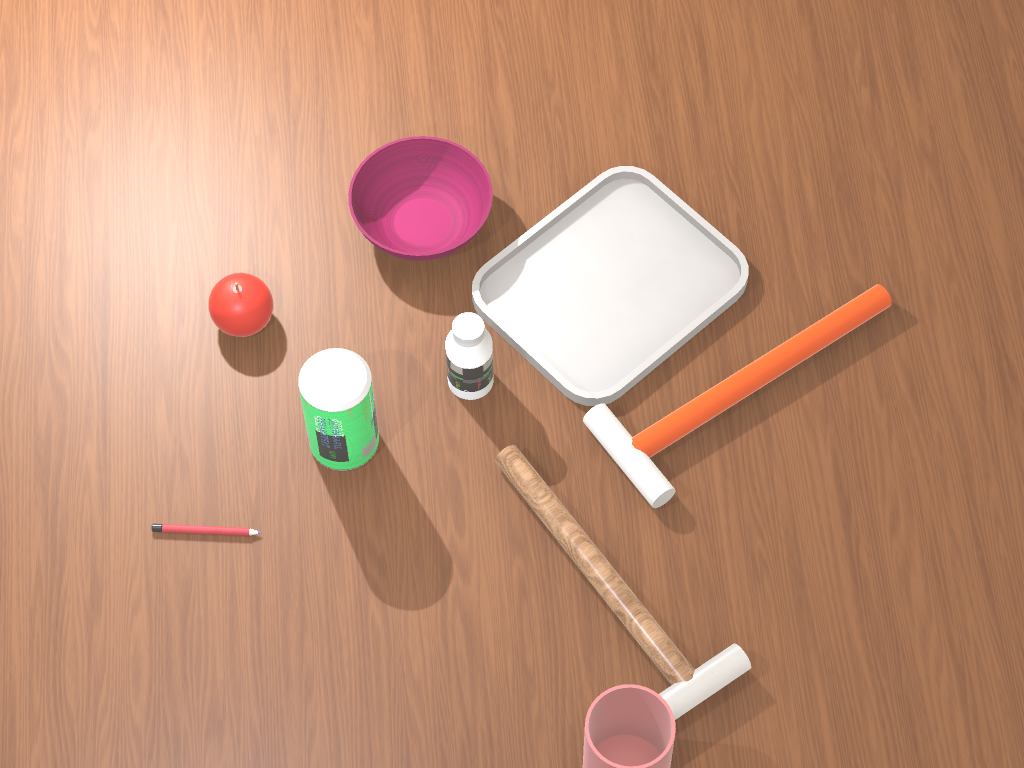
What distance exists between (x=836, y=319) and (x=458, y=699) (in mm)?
522

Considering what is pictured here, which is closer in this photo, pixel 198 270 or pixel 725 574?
pixel 725 574

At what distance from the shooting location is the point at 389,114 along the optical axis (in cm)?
233.6

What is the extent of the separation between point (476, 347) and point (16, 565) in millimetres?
468

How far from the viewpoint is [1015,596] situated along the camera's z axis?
6.765ft

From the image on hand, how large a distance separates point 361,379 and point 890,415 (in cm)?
50.9

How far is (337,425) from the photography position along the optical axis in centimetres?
205.1

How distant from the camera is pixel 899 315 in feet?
7.254

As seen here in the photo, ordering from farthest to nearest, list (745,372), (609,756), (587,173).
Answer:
(587,173) > (745,372) > (609,756)

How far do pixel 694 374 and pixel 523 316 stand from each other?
17.6cm

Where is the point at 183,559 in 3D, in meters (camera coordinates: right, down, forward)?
(-0.302, 0.161, 2.088)

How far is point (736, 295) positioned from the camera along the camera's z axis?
2.210m

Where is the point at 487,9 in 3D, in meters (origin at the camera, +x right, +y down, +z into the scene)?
(-0.026, -0.396, 2.403)

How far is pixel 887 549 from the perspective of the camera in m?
2.086

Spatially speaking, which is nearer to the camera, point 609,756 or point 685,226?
point 609,756

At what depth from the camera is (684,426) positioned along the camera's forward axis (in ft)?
6.979

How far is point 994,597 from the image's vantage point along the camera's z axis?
206.2 cm
